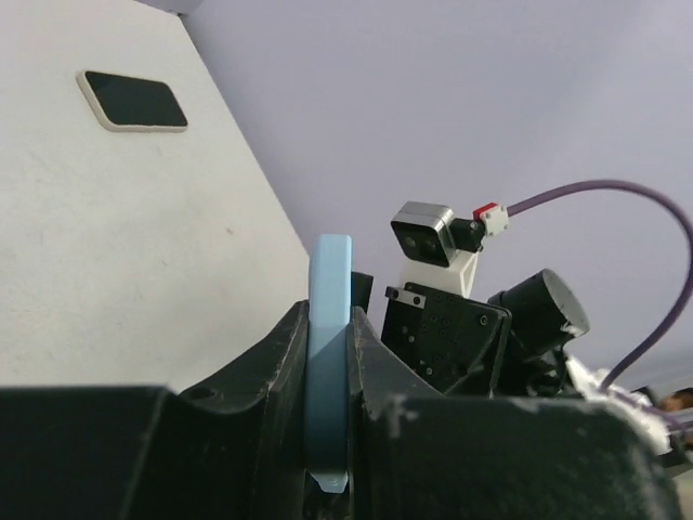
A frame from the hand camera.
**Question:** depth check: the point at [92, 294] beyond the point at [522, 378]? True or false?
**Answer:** true

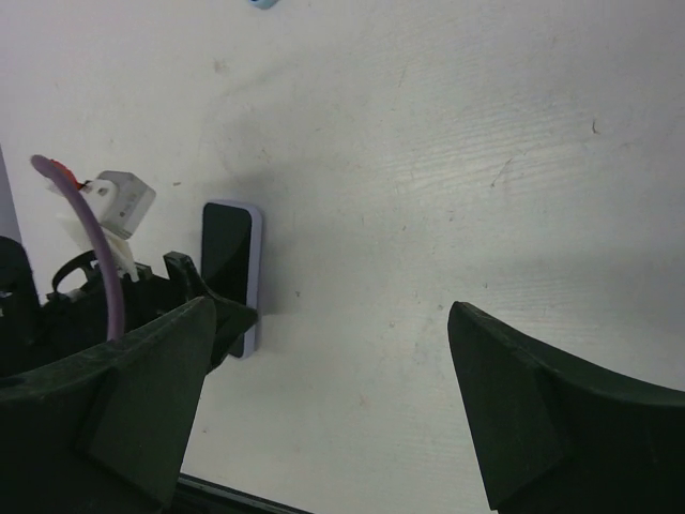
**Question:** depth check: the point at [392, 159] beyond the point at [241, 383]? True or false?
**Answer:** false

